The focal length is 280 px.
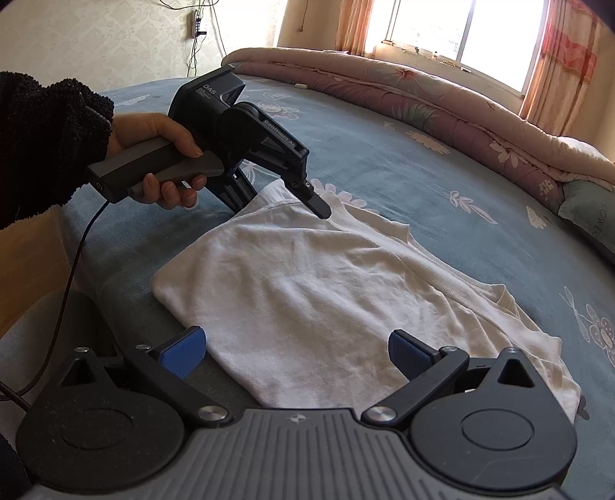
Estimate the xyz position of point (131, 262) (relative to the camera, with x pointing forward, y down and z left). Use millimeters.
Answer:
(251, -1, 164)

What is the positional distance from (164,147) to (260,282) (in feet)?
0.48

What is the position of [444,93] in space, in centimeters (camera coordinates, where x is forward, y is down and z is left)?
(76.4, -58.7, -50.9)

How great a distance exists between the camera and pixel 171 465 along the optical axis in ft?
0.13

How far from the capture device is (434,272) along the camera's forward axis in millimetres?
282

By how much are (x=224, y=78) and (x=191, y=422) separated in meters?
0.30

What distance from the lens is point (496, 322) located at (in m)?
0.24

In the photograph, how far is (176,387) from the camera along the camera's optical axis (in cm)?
6.5

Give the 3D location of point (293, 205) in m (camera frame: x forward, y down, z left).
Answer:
(0.321, -0.066, 0.004)

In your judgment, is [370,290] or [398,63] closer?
[370,290]

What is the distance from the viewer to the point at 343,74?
3.162ft

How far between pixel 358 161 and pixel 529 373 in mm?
511

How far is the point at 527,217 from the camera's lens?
53.0 cm

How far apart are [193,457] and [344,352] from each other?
0.18 metres

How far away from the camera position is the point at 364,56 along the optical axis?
199.7 centimetres

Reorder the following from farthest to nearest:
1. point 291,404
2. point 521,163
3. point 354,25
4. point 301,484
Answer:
1. point 354,25
2. point 521,163
3. point 291,404
4. point 301,484

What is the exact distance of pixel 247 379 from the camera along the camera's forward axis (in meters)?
0.19

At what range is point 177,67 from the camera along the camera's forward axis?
144.8cm

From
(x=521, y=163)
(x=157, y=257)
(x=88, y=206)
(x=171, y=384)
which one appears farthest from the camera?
(x=521, y=163)

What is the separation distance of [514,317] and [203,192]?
1.355 ft

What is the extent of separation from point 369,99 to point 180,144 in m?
0.94

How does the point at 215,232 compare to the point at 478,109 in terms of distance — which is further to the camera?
the point at 478,109
